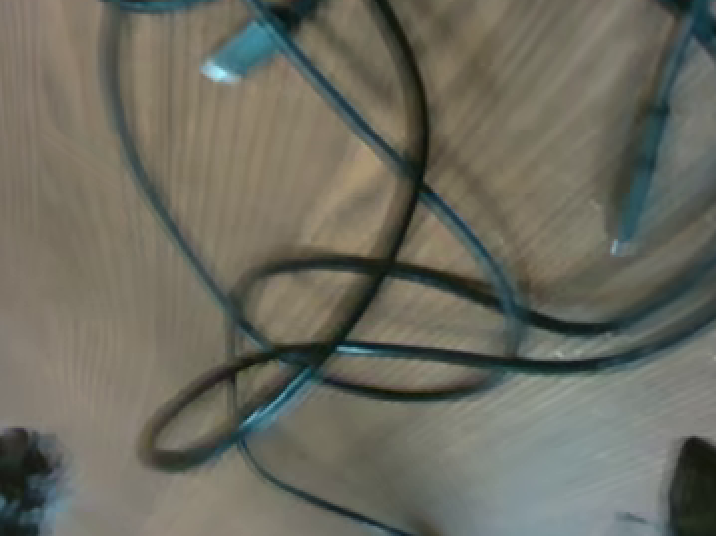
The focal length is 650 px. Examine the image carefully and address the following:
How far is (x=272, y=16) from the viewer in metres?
0.179

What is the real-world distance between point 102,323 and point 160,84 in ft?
0.648

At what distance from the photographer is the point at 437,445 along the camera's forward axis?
0.285 meters

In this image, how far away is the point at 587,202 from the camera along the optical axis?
170mm

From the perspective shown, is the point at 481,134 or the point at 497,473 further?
the point at 497,473

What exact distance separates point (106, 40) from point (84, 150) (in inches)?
2.52

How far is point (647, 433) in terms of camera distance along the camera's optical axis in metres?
0.217

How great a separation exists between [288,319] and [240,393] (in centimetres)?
8.7

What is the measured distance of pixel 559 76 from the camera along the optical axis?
0.495 ft

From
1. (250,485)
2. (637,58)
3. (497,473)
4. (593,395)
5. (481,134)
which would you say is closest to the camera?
(637,58)

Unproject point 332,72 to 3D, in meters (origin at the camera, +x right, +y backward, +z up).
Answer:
(-0.007, -0.182, 0.056)

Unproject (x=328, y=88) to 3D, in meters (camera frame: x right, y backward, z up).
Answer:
(-0.009, -0.186, 0.052)

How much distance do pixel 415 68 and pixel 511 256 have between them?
0.064 meters

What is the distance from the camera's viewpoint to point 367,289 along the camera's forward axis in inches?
9.35

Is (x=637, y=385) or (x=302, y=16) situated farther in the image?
(x=637, y=385)

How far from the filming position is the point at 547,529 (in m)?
0.287

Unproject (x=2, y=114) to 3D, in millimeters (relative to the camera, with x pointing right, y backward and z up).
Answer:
(-156, -282, 68)

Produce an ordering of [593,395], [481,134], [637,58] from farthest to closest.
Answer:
1. [593,395]
2. [481,134]
3. [637,58]

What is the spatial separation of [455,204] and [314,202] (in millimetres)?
53

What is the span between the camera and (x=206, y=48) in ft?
0.653

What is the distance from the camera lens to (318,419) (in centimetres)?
32.4

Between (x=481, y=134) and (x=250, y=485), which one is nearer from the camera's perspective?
(x=481, y=134)

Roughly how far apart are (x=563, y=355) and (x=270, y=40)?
0.442ft
